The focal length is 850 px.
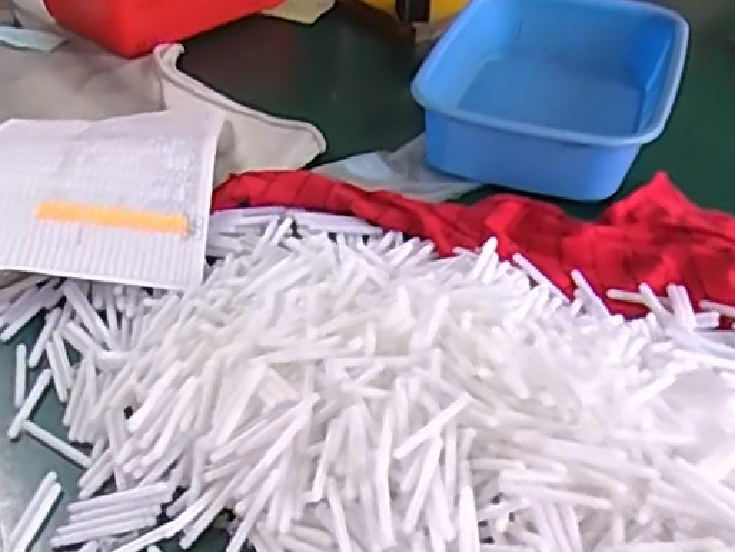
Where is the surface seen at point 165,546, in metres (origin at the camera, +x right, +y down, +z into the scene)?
(-0.112, 0.150, 0.449)

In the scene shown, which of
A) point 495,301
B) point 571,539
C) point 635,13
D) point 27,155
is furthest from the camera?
point 635,13

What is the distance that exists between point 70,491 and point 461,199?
1.347ft

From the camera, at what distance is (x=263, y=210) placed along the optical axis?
0.69m

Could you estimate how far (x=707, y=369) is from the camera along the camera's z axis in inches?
20.88

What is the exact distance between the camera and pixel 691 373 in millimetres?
524

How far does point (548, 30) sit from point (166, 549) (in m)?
0.69

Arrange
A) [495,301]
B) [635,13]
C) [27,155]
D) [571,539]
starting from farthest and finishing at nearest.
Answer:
[635,13], [27,155], [495,301], [571,539]

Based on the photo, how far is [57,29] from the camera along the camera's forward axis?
3.147ft

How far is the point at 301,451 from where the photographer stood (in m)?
0.48

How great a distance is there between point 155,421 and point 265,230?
22.5cm

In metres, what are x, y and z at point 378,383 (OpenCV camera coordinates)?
(0.006, 0.065, 0.507)

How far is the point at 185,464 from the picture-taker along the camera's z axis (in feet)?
1.57

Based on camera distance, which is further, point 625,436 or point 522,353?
point 522,353

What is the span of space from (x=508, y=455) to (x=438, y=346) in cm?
8.2

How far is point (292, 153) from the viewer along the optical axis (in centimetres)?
77.5

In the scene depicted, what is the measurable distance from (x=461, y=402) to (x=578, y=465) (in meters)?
0.07

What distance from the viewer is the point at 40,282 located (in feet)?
1.97

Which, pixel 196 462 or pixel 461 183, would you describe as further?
pixel 461 183

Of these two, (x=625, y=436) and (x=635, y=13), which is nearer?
(x=625, y=436)

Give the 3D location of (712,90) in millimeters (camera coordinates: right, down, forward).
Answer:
(400, -212, 1071)

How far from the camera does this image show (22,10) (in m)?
0.99

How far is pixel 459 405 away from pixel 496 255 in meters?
0.17
